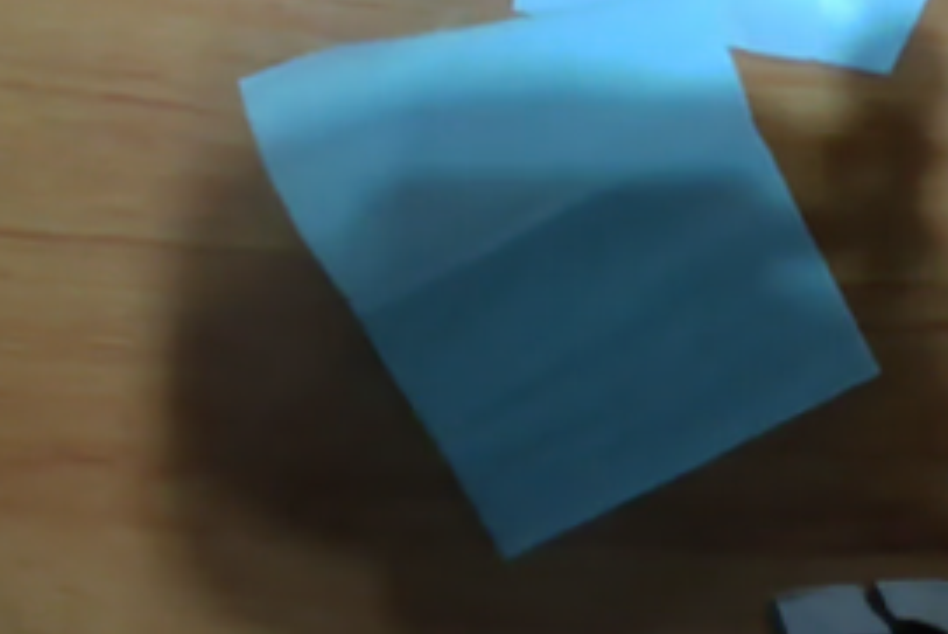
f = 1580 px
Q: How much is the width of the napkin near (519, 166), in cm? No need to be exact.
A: Roughly 12 centimetres.
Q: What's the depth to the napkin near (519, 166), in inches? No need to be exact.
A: Depth: 16 inches.
